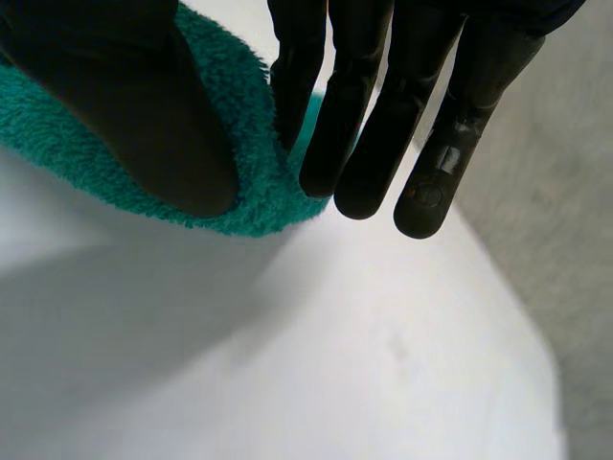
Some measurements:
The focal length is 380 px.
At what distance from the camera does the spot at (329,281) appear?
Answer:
11.0 inches.
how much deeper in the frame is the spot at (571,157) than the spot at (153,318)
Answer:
13.7 inches.
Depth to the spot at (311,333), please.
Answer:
9.5 inches.
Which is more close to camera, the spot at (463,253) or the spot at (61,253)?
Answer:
The spot at (61,253).
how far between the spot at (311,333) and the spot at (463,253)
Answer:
14.1 inches.
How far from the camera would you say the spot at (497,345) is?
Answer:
17.5 inches.
